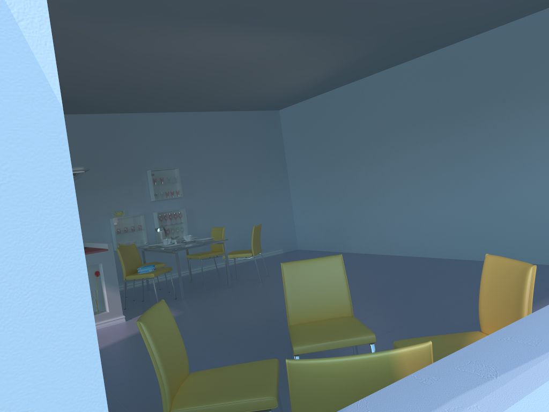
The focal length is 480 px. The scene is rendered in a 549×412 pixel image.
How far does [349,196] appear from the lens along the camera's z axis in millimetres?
7138

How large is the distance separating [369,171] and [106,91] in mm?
3593

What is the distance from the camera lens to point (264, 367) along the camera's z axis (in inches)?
77.1

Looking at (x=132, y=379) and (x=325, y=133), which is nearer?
(x=132, y=379)

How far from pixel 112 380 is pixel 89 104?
3981 millimetres

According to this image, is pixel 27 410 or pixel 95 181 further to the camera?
pixel 95 181

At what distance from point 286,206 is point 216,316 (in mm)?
4129

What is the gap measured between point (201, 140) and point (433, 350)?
242 inches

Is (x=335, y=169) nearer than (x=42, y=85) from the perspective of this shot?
No

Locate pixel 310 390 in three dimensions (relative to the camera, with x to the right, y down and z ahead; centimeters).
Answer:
(8, 43, 112)

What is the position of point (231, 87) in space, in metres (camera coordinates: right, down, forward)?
(-0.55, -1.54, 6.18)

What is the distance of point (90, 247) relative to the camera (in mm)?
5323

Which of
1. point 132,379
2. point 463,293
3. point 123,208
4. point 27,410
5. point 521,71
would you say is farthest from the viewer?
point 123,208

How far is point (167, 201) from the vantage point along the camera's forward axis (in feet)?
23.5

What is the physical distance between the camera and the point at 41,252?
14.9 inches

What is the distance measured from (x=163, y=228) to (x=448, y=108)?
3933 millimetres

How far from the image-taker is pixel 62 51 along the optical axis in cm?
401

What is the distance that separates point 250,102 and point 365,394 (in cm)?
660

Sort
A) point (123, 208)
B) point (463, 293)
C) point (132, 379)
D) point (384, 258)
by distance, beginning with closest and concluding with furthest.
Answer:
point (132, 379) → point (463, 293) → point (384, 258) → point (123, 208)

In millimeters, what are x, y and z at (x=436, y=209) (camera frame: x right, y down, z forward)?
(1976, 42, 5793)

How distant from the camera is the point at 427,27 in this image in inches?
186

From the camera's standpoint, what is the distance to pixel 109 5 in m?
3.24

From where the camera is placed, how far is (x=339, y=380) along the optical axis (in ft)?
3.62
